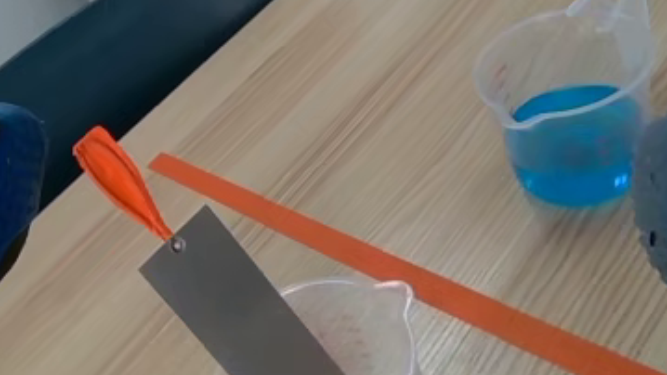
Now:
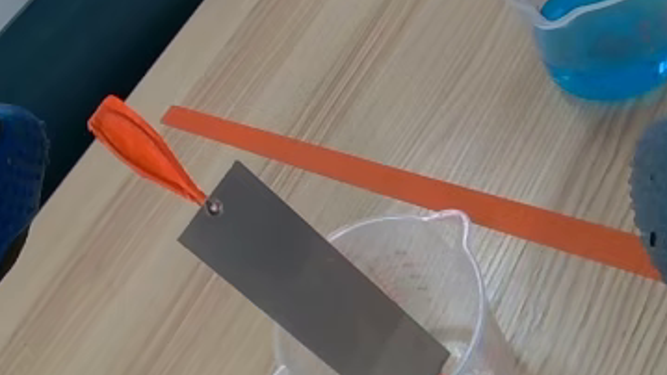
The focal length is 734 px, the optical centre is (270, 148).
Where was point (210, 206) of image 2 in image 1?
[174, 243]
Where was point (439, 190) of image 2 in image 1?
[398, 267]
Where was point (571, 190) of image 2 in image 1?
[520, 284]
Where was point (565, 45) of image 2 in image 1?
[532, 148]
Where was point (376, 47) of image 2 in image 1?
[361, 125]
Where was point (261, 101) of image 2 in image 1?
[245, 160]
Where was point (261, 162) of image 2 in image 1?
[235, 217]
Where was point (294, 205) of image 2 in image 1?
[260, 262]
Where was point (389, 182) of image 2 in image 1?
[352, 254]
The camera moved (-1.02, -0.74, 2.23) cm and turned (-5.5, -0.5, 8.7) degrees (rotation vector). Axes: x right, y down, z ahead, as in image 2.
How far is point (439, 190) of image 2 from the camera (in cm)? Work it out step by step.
In image 1: (398, 267)
Lens distortion: small
Corrected for the turn = (398, 267) rotated by (5.5, 0.5, -8.7) degrees = (414, 175)
Disparity in x = 414 - 439 = -25 px
Pixels from centre = 414 - 270 = 144 px
Depth = (focal length × move right - pixels from centre × move ahead) / disparity = (734 × (-1.02) - 144 × 2.23) / (-25) = (-748.68 - 321.12) / (-25) = -1069.8 / (-25) = 42.8 cm
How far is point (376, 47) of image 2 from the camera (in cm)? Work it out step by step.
In image 1: (361, 125)
Lens distortion: small
Corrected for the turn = (361, 125) rotated by (5.5, 0.5, -8.7) degrees = (358, 40)
Disparity in x = 358 - 376 = -18 px
Pixels from centre = 358 - 270 = 88 px
Depth = (focal length × move right - pixels from centre × move ahead) / disparity = (734 × (-1.02) - 88 × 2.23) / (-18) = (-748.68 - 196.24) / (-18) = -944.92 / (-18) = 52.5 cm
